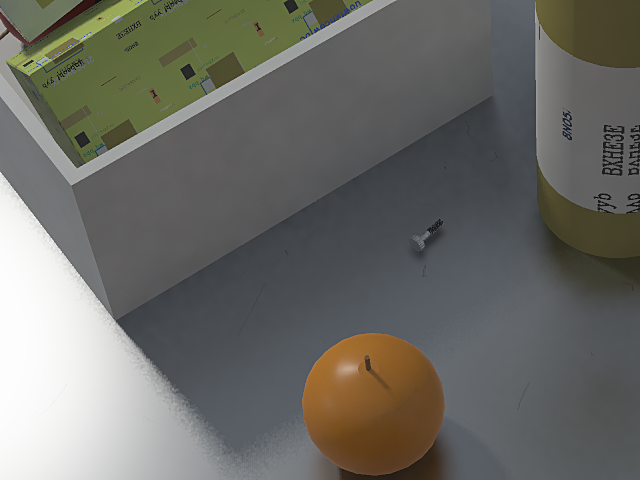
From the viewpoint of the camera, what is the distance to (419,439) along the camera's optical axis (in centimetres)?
93.8

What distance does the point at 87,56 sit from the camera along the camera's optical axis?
3.298ft

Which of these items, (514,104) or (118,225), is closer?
(118,225)

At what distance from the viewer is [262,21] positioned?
103.4cm

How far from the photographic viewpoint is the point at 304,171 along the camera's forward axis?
3.477ft

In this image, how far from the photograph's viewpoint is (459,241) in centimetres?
105.8

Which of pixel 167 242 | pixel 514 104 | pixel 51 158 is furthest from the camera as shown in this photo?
pixel 514 104

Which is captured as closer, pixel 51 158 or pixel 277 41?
pixel 51 158

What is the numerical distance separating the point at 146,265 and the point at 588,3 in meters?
0.289

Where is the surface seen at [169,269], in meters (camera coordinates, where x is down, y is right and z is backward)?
(0.016, -0.082, -1.046)

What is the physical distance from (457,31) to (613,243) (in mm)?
146

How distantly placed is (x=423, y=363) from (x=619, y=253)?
0.153m

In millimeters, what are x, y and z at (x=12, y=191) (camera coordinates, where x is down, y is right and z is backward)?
(-28, -179, -1110)

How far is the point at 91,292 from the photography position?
1.061 meters

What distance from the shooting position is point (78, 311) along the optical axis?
3.459ft

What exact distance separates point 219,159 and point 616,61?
22.0cm

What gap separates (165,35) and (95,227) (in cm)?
11.2

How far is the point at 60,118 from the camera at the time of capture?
3.303ft

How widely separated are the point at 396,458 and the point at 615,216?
7.24 inches

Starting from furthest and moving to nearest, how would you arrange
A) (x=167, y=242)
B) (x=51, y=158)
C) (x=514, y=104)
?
(x=514, y=104) → (x=167, y=242) → (x=51, y=158)

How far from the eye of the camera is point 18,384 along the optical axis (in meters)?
1.029

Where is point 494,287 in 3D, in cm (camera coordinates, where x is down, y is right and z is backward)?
(2.6, 9.5, -103.7)

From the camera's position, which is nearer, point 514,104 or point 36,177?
point 36,177
